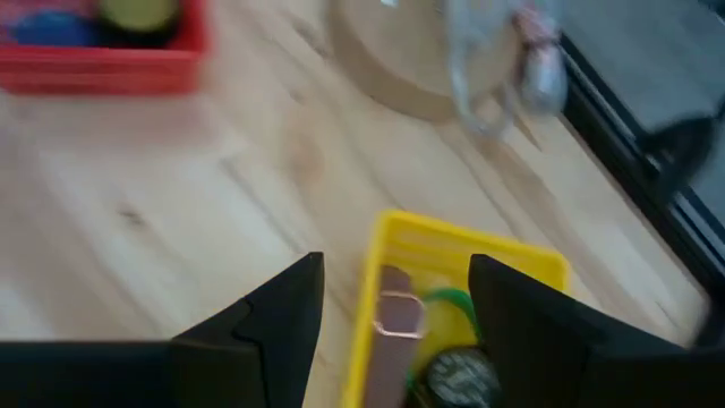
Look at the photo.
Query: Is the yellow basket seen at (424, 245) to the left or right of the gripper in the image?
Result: Right.
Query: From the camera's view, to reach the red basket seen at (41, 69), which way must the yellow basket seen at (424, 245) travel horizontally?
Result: Left.
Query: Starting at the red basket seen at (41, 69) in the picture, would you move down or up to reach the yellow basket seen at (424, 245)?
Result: Down.
